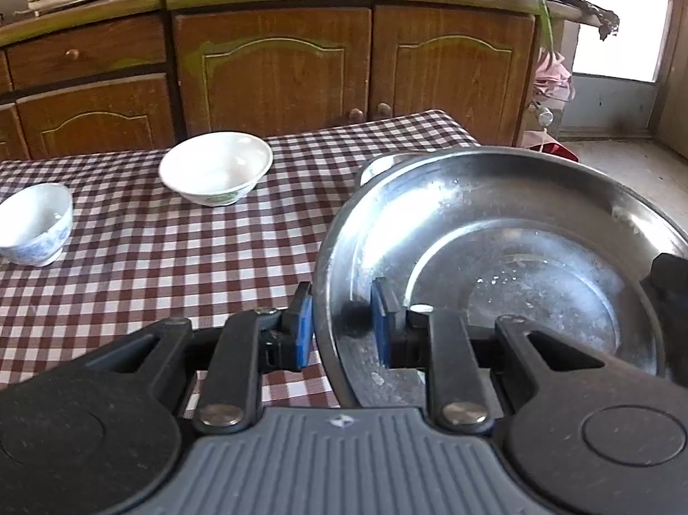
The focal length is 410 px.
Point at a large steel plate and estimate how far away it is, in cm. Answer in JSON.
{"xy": [513, 241], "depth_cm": 20.1}
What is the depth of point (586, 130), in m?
1.769
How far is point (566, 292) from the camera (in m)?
0.180
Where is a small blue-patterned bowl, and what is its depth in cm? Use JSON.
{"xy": [30, 223], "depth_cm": 42.8}
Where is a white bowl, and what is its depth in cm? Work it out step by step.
Position in the image: (215, 166)
Endpoints: (159, 176), (272, 162)
Size in the image = sqrt((272 - 159)^2 + (176 - 162)^2) = 114 px
Actual size ≈ 14.9 cm
Depth = focal length * actual size / size in the image = 410 * 14.9 / 114 = 53.6 cm
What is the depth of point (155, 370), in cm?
7.0
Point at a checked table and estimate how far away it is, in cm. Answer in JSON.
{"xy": [137, 263], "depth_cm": 43.3}
